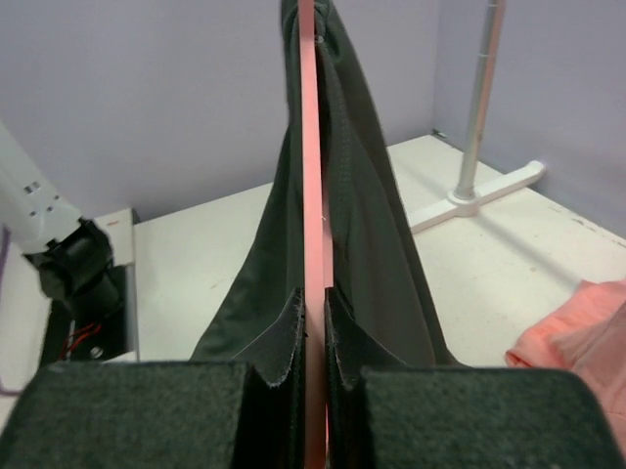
Query: I need to know: is pixel (585,251) nearer the camera than pixel (404,80) is?
Result: Yes
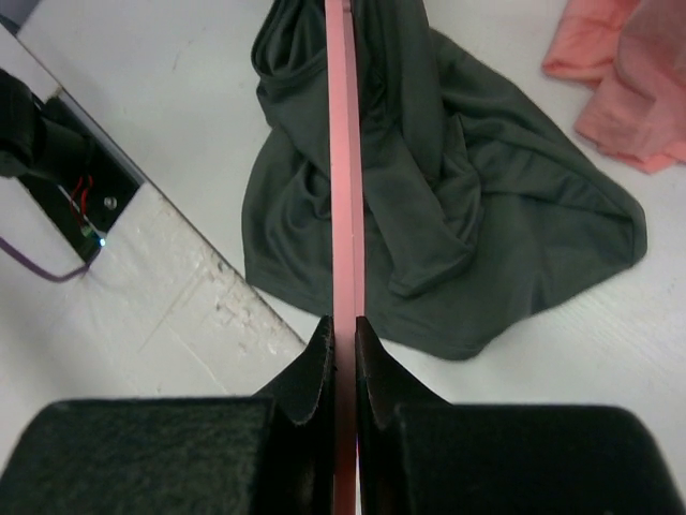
Query: I need to know: is pixel (619,232) nearer the camera than pixel (204,302) is?
Result: Yes
